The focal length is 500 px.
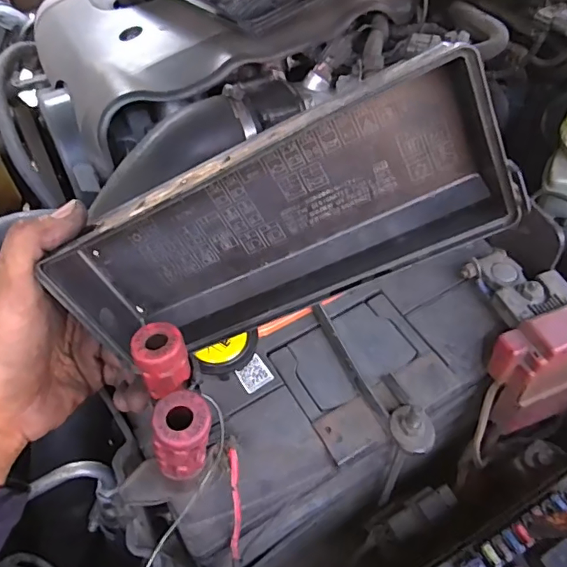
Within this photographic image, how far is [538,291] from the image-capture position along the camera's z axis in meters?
0.336

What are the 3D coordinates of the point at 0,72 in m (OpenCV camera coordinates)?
(-0.370, -0.277, 0.655)

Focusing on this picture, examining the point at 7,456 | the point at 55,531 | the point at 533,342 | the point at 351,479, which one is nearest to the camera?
the point at 7,456

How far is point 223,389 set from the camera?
0.333 meters

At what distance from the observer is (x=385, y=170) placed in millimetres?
260

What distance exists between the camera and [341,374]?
1.108ft

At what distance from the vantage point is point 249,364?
345 mm

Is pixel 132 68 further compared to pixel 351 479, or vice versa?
pixel 132 68

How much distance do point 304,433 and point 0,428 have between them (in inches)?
6.70

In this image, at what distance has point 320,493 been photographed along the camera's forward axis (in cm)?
34.7

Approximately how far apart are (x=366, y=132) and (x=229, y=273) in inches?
4.44

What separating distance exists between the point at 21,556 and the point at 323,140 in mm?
414

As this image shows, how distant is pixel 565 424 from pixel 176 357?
35.9 centimetres

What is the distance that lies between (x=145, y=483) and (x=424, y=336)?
0.678 ft

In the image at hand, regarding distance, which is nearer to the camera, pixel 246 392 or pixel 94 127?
pixel 246 392

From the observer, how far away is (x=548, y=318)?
31.5 centimetres

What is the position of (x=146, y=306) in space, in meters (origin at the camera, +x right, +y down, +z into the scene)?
(-0.087, 0.015, 0.318)

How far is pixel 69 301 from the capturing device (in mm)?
272

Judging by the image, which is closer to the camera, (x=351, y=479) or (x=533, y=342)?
(x=533, y=342)

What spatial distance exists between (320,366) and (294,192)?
0.133 meters

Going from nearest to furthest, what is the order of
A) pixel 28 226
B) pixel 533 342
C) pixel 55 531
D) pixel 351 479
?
pixel 28 226
pixel 533 342
pixel 351 479
pixel 55 531

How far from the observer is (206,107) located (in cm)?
49.2

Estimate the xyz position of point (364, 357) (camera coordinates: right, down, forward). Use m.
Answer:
(0.056, 0.051, 0.345)
